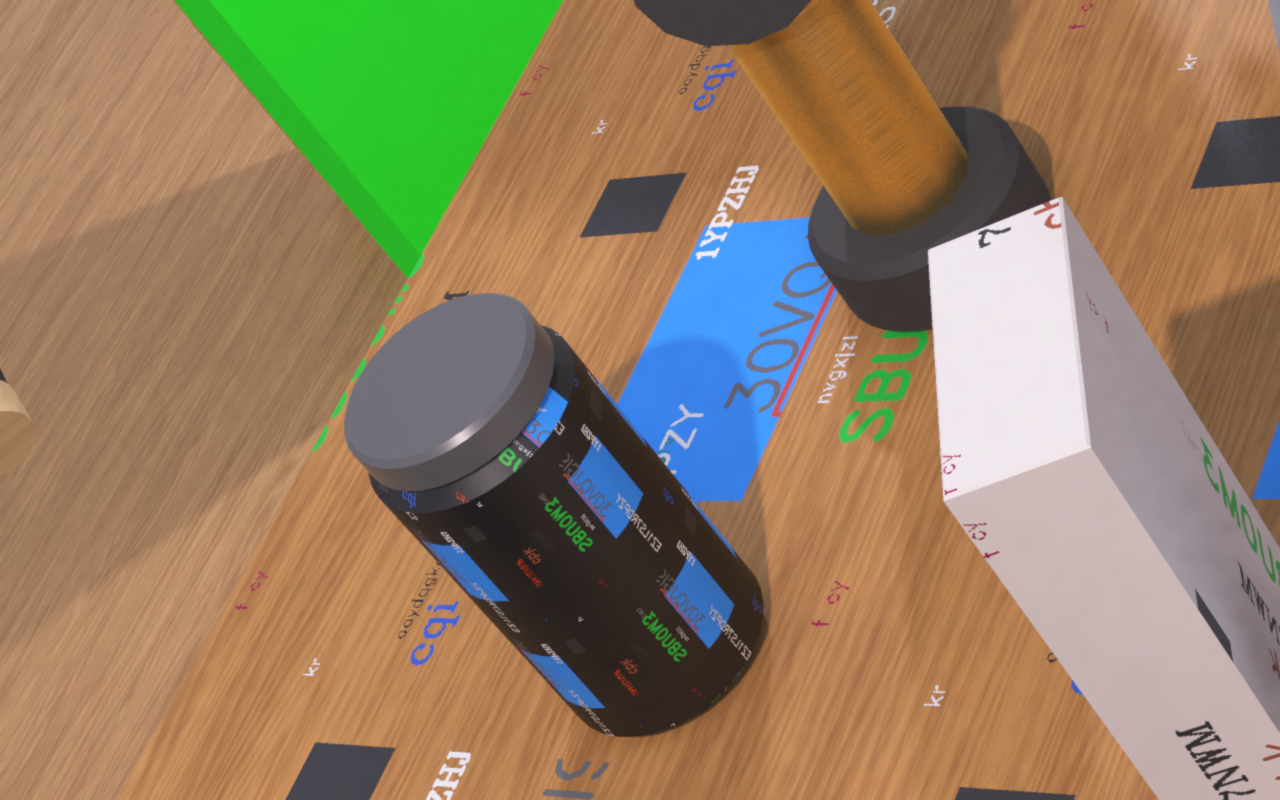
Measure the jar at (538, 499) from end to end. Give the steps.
True span ≈ 15.7 cm
Endpoints: (399, 330), (707, 706)
Apparent span = √((707 − 399)² + (706 − 330)²) = 486 px
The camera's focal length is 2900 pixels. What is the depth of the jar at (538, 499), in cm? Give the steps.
Distance = focal length × true span / apparent span = 2900 × 15.7 / 486 = 93.7 cm
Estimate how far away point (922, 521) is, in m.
0.951
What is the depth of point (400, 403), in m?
0.884
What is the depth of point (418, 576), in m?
1.071
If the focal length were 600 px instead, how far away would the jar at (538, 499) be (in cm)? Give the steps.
Distance = focal length × true span / apparent span = 600 × 15.7 / 486 = 19.4 cm
